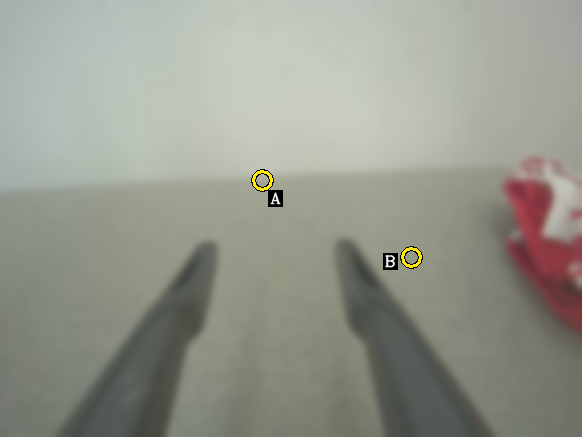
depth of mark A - 423 mm
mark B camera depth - 247 mm
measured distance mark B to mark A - 241 mm
